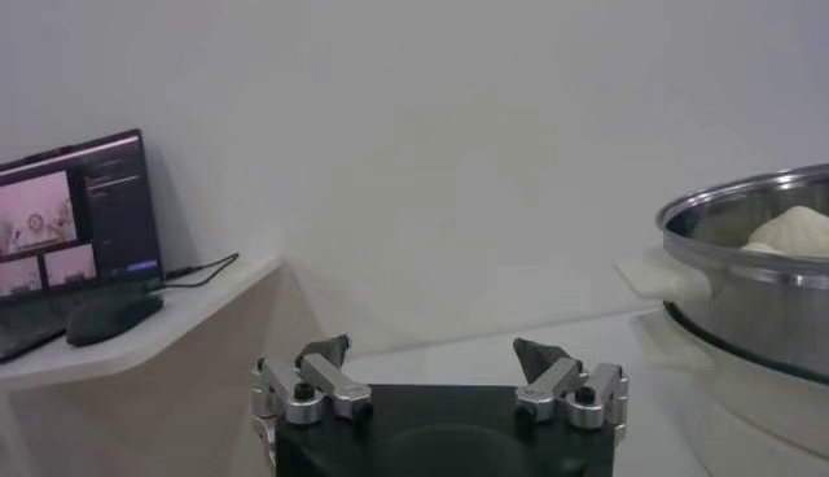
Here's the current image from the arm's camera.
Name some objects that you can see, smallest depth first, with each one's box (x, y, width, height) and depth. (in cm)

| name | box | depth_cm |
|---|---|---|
| silver steamer pot | [657, 165, 172, 220] | 25.2 |
| black computer mouse | [66, 296, 97, 50] | 44.1 |
| black laptop | [0, 130, 163, 232] | 68.5 |

